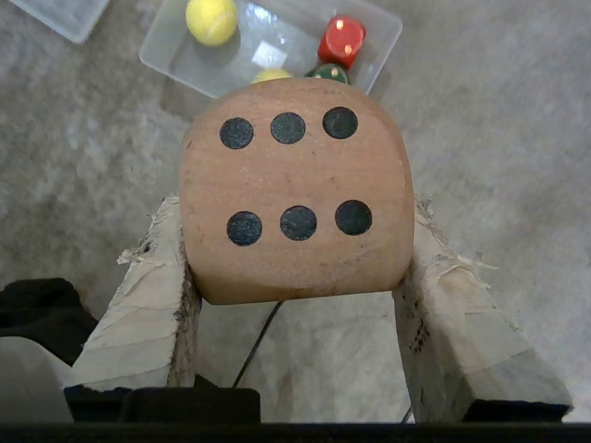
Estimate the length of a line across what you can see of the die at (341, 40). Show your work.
Actual span ≈ 4.8 cm
Endpoints: (323, 33), (361, 48)
Apparent span = sqrt((361 - 323)^2 + (48 - 33)^2) = 41 px
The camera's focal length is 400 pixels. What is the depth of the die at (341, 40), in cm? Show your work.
Depth = focal length * actual span / apparent span = 400 * 4.8 / 41 = 46.8 cm
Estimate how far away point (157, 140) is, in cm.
55.2
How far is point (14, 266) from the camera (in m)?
0.583
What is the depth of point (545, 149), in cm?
51.9
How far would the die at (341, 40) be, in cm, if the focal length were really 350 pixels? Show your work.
Depth = focal length * actual span / apparent span = 350 * 4.8 / 41 = 41.0 cm
